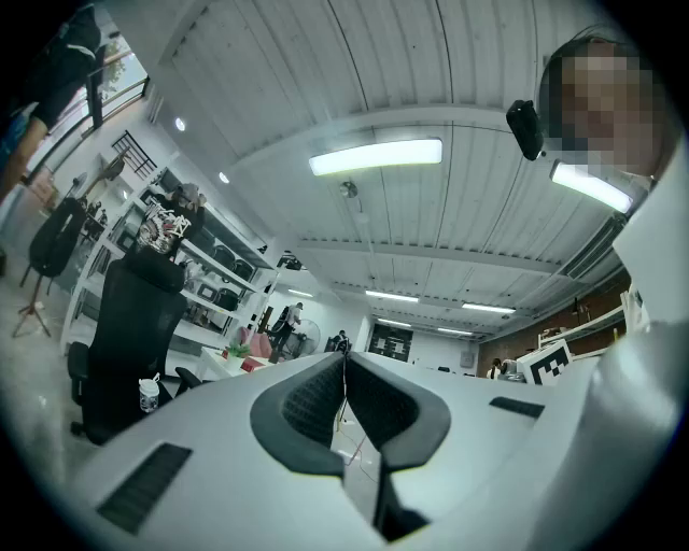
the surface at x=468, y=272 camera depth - 8.9 feet.
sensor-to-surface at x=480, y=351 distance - 15.5 feet.
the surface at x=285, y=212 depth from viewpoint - 9.4 feet.
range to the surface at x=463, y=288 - 10.8 feet.
